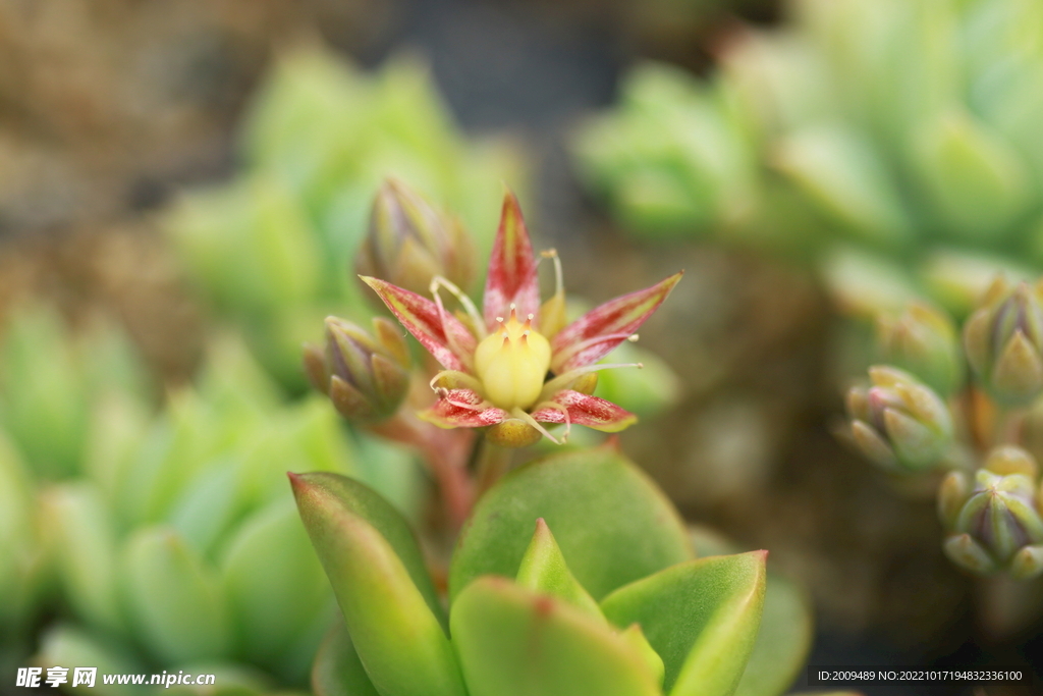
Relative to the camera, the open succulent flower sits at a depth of 6 centimeters.
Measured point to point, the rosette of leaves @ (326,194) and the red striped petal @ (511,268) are 3 centimeters apart.
